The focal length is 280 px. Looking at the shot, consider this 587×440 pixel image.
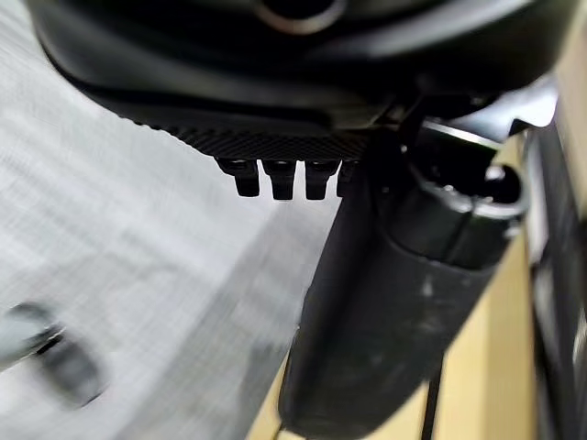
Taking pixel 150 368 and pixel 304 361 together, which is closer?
pixel 304 361

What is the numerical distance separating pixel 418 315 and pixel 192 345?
637 mm

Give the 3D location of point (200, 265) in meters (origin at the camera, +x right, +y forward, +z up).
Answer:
(-0.260, 0.662, -0.079)

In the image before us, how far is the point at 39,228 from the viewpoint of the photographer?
0.54 metres

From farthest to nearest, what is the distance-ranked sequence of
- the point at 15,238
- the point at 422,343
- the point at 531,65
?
the point at 15,238 > the point at 422,343 > the point at 531,65

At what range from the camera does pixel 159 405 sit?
527 millimetres

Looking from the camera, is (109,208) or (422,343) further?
(109,208)

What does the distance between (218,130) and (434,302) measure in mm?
60

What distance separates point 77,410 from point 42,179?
18.17 inches

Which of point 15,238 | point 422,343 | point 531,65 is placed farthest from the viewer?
point 15,238

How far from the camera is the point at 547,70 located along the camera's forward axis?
0.142 feet

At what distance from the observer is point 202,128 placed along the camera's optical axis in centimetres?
6.2

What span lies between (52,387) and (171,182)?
0.47 m

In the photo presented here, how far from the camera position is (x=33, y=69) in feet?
2.15

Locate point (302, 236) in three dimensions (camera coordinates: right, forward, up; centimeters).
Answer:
(-2.1, 85.3, -1.5)

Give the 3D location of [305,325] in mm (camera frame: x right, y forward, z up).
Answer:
(-1, 81, -27)

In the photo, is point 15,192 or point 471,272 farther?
point 15,192

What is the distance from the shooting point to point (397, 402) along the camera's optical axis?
0.08m

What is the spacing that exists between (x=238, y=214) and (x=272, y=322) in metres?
0.30

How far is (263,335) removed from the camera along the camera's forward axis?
667 millimetres

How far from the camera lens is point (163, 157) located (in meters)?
0.73

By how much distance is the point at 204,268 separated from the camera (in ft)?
2.18

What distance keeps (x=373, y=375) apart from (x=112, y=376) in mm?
624
